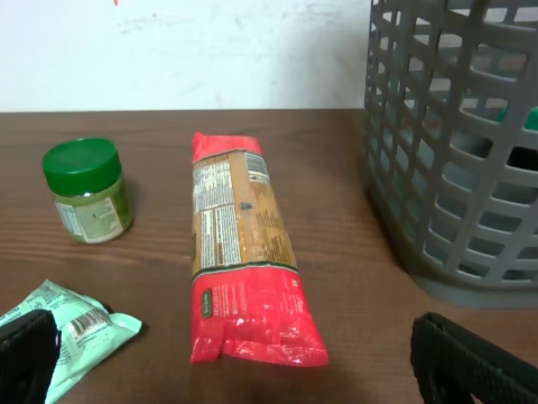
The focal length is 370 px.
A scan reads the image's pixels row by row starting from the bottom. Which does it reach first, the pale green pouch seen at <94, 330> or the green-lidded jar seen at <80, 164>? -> the pale green pouch
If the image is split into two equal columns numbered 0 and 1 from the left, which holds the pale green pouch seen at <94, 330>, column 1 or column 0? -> column 0
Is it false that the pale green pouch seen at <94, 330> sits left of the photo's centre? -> no
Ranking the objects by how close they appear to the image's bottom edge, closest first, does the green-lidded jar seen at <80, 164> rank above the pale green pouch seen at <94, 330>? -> no
